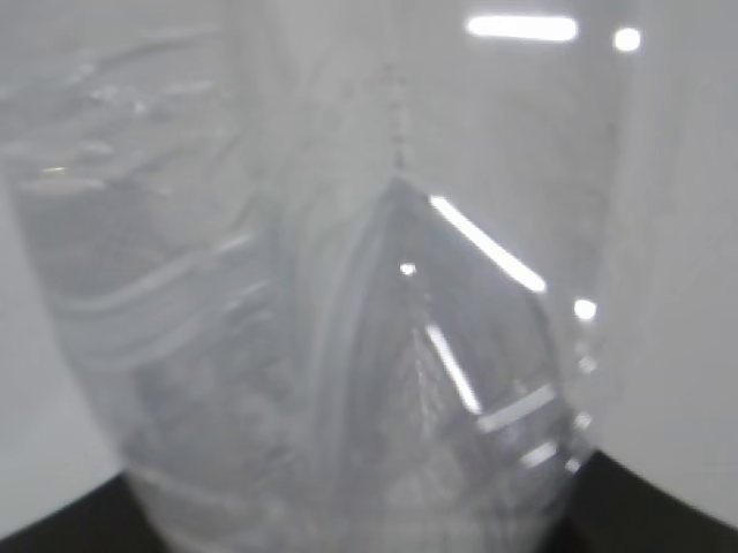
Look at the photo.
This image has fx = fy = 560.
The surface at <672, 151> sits 335 millimeters from the camera.
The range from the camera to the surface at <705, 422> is 286 millimeters.
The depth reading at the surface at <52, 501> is 303 millimeters.
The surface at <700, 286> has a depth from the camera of 311 millimeters.
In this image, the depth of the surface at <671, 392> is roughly 295 millimeters.
